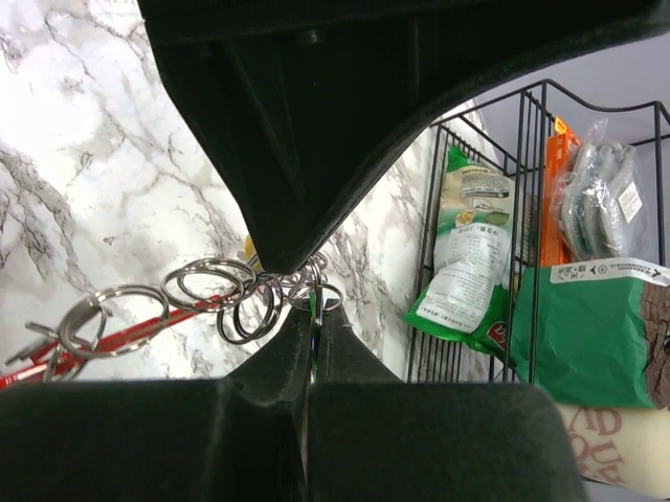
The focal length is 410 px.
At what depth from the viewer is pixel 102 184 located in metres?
0.340

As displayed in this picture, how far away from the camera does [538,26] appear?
0.201ft

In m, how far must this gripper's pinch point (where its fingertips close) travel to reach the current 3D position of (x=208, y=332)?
0.263

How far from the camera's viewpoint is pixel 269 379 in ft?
0.256

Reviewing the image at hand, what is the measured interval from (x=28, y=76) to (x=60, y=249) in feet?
0.449

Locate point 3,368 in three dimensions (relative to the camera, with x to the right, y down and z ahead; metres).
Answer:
(-0.239, 0.083, 0.291)

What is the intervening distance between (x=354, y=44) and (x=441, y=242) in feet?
1.541

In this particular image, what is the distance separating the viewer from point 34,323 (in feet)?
0.986

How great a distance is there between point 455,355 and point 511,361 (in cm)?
15.1

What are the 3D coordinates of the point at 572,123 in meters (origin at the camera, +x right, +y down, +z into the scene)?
(0.347, -0.192, 0.603)

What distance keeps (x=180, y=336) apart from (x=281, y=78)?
318mm

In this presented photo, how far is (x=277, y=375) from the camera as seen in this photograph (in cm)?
8.0

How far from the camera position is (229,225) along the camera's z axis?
0.403 m

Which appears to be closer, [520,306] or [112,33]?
[112,33]

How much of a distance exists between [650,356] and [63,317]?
1.561ft

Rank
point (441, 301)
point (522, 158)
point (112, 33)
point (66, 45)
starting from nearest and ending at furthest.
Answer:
point (66, 45)
point (112, 33)
point (441, 301)
point (522, 158)

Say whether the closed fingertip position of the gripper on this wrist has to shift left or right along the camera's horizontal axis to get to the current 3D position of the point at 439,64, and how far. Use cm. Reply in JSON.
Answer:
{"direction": "right", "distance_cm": 2.4}

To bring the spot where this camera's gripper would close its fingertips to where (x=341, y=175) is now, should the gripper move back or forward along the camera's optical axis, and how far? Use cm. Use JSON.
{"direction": "back", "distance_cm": 4.4}

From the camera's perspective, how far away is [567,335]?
381mm

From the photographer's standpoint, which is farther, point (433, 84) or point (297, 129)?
point (297, 129)

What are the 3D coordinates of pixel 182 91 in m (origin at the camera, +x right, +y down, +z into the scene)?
(-0.038, -0.040, 0.100)

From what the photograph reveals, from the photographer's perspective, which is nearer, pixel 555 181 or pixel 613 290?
pixel 613 290

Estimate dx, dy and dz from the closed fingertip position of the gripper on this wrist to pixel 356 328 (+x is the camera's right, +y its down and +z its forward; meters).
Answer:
(0.028, 0.069, 0.334)

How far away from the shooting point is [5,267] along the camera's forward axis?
0.297 m

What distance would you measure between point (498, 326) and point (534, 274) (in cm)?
7.6

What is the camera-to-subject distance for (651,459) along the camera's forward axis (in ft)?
1.104

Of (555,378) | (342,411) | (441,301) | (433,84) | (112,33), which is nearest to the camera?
(342,411)
